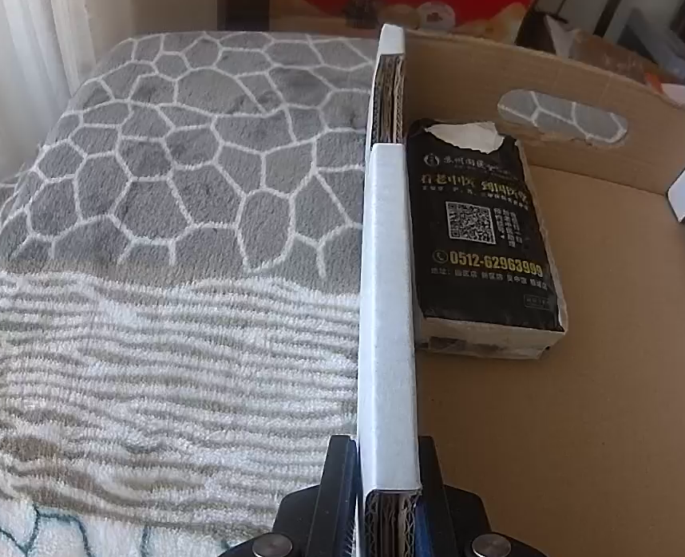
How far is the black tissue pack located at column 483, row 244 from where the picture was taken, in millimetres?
about 162 millimetres

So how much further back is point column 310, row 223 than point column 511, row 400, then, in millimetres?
about 40 millimetres

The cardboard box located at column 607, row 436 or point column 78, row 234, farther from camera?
point column 78, row 234

